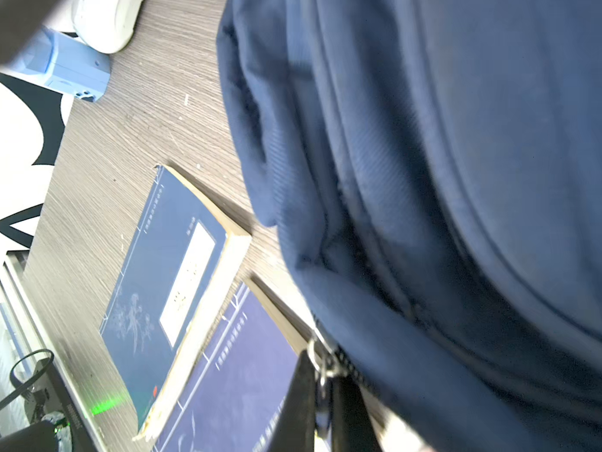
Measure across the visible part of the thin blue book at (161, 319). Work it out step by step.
Real size ≈ 18.8 cm
Edges: (132, 401), (206, 197)
Size in pixels = √((206 - 132)² + (401 - 197)²) = 217 px
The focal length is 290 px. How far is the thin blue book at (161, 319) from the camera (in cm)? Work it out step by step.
Distance from the camera = focal length · real size / size in pixels = 290 · 18.8 / 217 = 25.1 cm
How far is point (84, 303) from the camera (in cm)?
34.6
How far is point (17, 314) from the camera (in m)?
0.431
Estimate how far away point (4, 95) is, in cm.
40.2
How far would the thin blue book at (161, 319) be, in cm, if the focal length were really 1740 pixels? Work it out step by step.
Distance from the camera = focal length · real size / size in pixels = 1740 · 18.8 / 217 = 150.7 cm
